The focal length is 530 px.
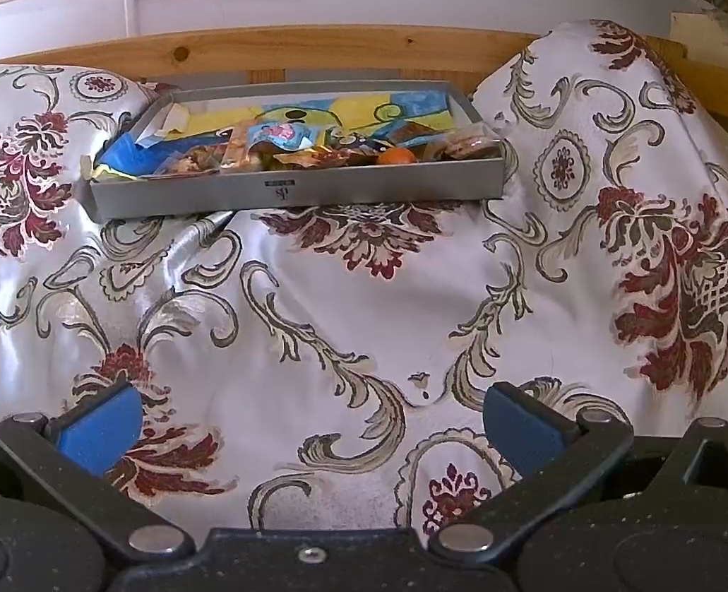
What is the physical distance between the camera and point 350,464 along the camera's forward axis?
0.26 m

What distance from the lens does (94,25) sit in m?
0.60

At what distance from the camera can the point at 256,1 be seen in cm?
61.2

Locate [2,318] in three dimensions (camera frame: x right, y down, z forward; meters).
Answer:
(-0.266, 0.022, 0.326)

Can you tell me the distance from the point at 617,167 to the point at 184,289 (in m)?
0.32

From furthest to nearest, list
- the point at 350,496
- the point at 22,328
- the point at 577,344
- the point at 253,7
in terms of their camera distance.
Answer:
the point at 253,7 > the point at 22,328 > the point at 577,344 > the point at 350,496

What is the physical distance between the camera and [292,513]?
22.6 cm

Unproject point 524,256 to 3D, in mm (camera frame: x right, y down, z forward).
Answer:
(118, -27, 375)

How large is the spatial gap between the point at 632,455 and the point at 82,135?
0.53m

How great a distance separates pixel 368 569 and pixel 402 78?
0.63m

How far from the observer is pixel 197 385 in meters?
0.32

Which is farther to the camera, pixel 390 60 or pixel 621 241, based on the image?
pixel 390 60

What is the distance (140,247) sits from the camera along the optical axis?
1.366 ft

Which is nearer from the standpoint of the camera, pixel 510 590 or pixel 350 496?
pixel 510 590

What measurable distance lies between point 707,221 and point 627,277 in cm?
6.9

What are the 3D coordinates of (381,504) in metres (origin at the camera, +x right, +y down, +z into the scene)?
(0.009, 0.095, 0.230)

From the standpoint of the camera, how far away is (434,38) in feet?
1.91

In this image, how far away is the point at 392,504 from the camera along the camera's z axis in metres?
0.23

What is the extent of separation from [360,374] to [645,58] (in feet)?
1.23

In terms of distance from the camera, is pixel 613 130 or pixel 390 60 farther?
pixel 390 60

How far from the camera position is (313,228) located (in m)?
0.39

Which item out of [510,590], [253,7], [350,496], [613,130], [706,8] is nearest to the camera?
[510,590]

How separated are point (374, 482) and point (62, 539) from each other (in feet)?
0.66
